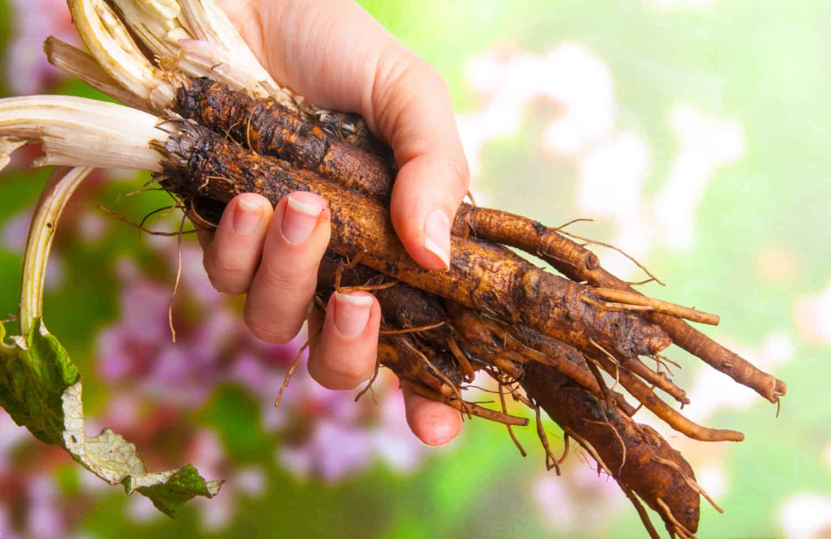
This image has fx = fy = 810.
Need depth of the thin side root at (654, 304) from the camera. A rough figure will do.
~21 centimeters

Need depth of the pale plant stalk at (45, 242) from the camera. A rough figure will do.
~24 centimeters

Need depth of the cluster of roots at (473, 298) from the camera. A rough figure will do.
~22 centimeters

Need depth of the point at (5, 138) from the camera. A rough figure will do.
~22 centimeters

